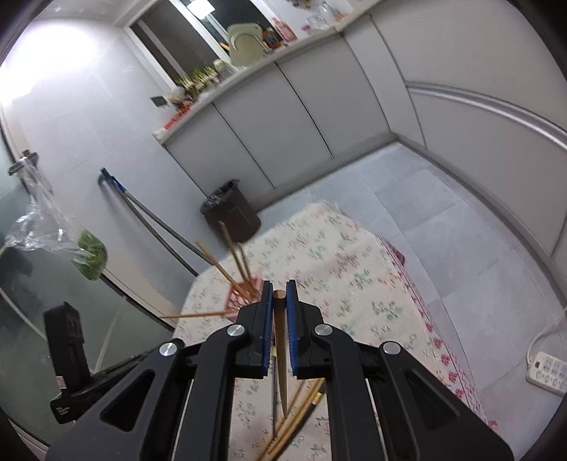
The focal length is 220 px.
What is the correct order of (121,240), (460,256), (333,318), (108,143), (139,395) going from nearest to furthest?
(139,395), (333,318), (460,256), (121,240), (108,143)

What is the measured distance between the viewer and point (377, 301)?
317 mm

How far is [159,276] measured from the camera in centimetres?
77.9

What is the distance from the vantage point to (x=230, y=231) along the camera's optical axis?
1223mm

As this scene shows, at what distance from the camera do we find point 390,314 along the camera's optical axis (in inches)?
11.28

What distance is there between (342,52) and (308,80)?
261 mm

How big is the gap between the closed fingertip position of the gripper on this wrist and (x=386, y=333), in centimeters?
23.7

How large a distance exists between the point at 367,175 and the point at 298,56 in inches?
29.02

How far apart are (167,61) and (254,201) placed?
5.074 ft

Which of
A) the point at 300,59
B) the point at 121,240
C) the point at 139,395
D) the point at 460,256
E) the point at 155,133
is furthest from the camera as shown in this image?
the point at 155,133

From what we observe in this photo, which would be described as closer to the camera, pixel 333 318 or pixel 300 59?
pixel 333 318

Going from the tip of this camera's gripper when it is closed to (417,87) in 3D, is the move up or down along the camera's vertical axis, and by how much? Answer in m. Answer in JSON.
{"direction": "up", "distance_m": 0.576}

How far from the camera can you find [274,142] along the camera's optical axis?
3.775 feet

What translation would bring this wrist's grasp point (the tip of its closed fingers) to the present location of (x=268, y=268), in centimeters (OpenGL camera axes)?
(-2.8, -4.7, -39.7)

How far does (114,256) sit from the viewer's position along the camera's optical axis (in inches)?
24.20

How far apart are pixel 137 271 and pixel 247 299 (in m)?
0.575

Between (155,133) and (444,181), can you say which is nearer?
(444,181)

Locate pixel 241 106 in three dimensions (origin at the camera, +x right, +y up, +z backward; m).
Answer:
(-0.202, 0.682, -1.017)

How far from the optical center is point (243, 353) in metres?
0.071

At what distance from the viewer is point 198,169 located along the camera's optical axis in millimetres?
1235

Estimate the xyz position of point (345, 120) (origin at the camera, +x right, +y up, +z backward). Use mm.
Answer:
(368, 639, -1066)

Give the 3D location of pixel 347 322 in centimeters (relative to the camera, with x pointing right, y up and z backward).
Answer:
(11.1, -14.4, -32.3)

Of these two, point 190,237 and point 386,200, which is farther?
point 190,237

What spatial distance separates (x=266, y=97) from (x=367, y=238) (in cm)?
95.4

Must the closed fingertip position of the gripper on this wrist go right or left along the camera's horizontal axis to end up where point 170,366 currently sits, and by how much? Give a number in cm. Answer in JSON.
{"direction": "left", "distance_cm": 3.8}

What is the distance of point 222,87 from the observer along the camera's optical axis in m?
0.932

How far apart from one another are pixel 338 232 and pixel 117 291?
24.61 inches
